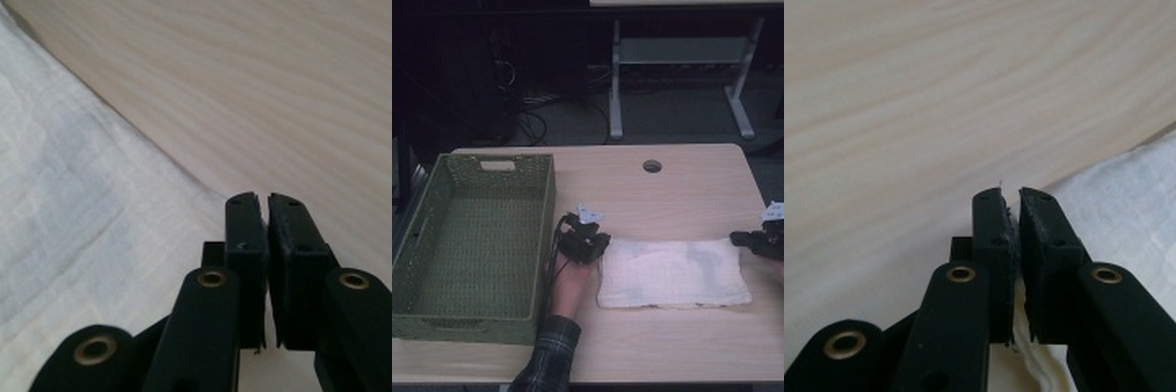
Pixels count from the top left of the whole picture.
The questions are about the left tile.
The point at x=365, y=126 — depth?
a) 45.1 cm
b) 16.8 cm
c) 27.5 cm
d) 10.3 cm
b)
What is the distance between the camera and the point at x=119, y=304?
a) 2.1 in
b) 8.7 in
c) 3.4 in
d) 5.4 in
d)
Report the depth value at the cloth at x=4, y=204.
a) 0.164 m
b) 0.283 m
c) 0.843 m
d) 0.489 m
a)
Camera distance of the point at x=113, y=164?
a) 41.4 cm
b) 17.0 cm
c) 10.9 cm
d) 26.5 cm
b)
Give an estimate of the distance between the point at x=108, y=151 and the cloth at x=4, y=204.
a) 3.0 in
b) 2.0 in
b)
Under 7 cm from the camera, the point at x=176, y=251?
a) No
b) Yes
a)
